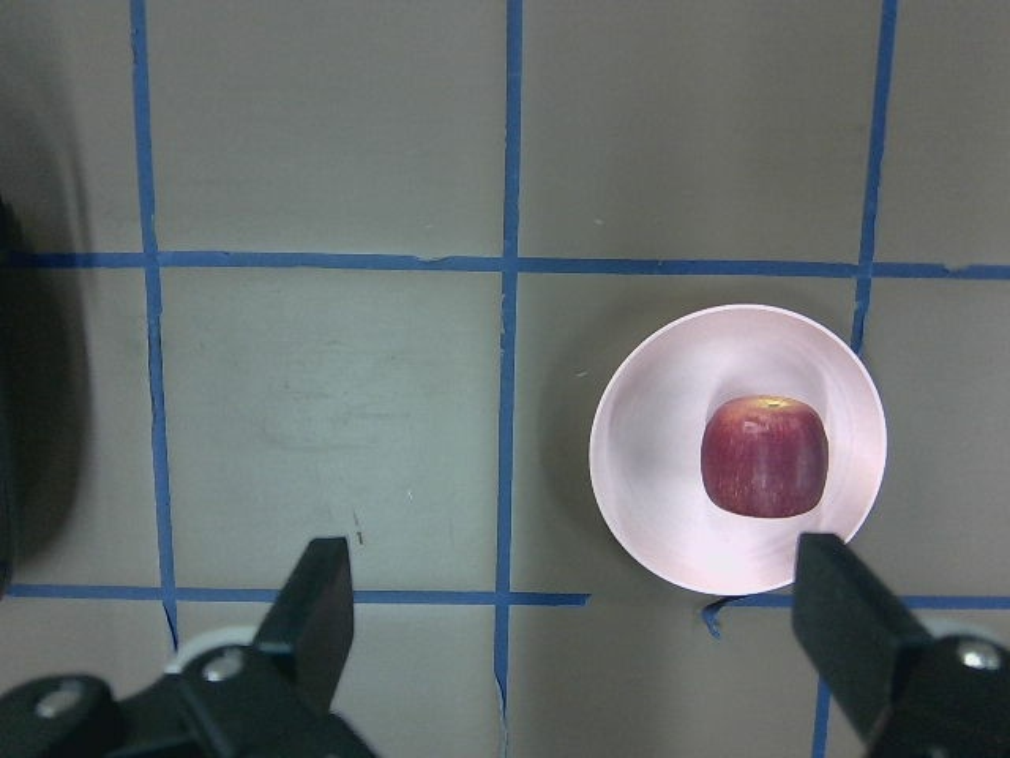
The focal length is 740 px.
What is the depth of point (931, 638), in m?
0.105
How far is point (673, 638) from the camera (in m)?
0.544
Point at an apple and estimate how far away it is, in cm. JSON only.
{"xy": [766, 441], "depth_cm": 44.1}
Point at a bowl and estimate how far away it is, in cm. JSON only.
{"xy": [720, 354], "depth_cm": 50.5}
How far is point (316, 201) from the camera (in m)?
0.490
